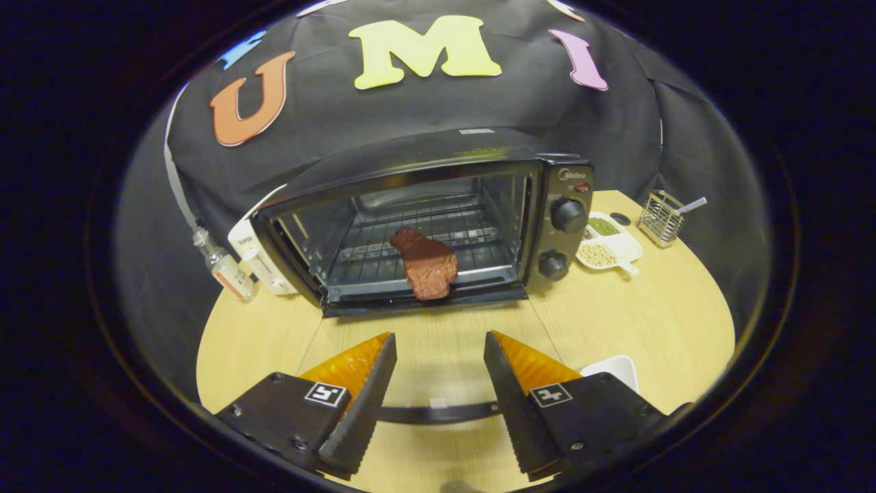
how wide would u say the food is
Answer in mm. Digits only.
59

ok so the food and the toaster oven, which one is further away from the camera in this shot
toaster oven

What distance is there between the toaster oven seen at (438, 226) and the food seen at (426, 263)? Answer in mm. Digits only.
129

